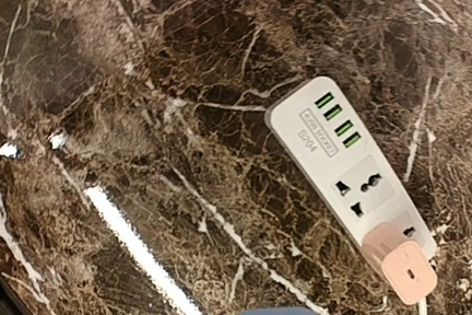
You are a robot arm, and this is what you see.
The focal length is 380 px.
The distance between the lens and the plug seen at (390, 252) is 21.5 centimetres.
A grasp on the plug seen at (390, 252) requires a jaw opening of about 2.8 centimetres.
